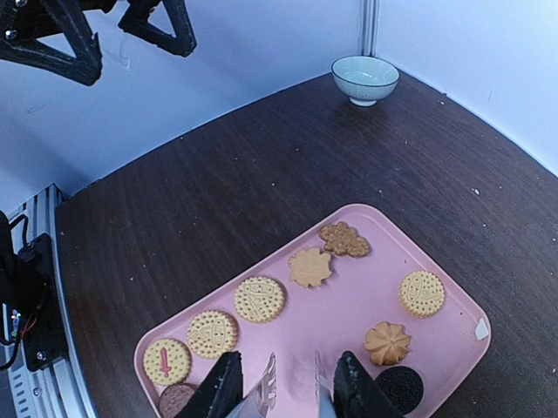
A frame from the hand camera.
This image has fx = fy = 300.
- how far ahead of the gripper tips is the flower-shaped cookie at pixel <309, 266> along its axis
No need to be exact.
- 18 centimetres or so.
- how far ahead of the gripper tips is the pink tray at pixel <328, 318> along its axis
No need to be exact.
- 14 centimetres or so.
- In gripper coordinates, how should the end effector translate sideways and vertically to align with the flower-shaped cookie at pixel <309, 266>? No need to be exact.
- It's 2 centimetres to the right and 8 centimetres down.
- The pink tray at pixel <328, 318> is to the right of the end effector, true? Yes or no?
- Yes.
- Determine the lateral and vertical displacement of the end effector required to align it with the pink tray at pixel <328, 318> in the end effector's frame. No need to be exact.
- Aligning the claw with the pink tray at pixel <328, 318> in the gripper frame takes 4 centimetres to the right and 12 centimetres down.
